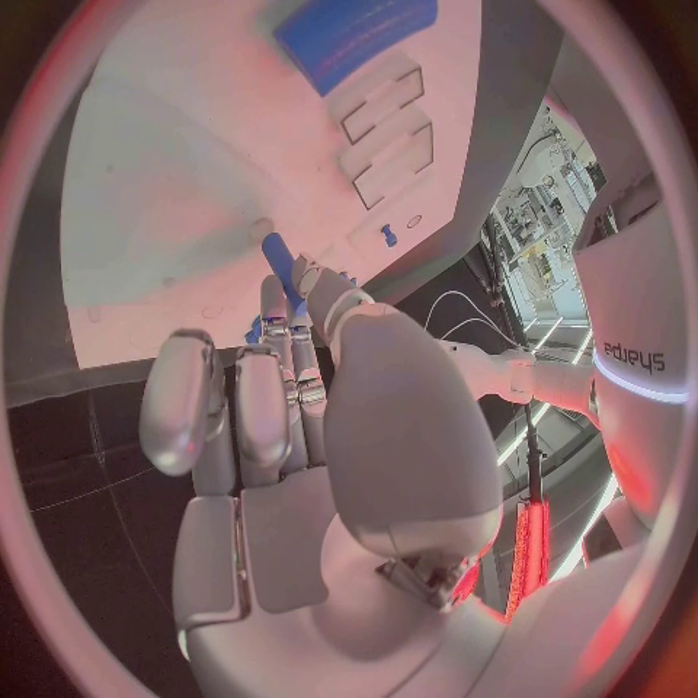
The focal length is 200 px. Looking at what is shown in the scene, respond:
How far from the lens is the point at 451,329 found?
2.213 ft

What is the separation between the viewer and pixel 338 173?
12.7 centimetres

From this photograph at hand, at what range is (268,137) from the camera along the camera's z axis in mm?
80

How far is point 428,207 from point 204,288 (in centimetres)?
27.3

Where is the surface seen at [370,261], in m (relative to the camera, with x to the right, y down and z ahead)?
(0.042, -0.105, 0.282)

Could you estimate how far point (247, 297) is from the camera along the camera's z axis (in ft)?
0.676

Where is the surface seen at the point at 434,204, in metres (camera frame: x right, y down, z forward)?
(0.125, -0.156, 0.221)

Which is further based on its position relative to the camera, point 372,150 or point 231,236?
point 231,236

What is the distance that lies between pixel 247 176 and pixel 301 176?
0.038 metres

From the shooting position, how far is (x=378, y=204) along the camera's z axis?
6.79 inches

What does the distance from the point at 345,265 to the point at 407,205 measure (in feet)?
0.332

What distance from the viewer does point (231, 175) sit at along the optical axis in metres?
0.088

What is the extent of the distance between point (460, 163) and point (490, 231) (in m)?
0.574

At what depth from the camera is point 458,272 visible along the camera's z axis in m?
0.665

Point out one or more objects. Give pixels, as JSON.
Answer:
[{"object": "short blue pin", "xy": [281, 271]}]

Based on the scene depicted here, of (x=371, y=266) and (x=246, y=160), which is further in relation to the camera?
(x=371, y=266)

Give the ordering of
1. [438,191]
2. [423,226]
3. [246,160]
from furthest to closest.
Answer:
[423,226]
[438,191]
[246,160]

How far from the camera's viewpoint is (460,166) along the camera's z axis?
16.8cm
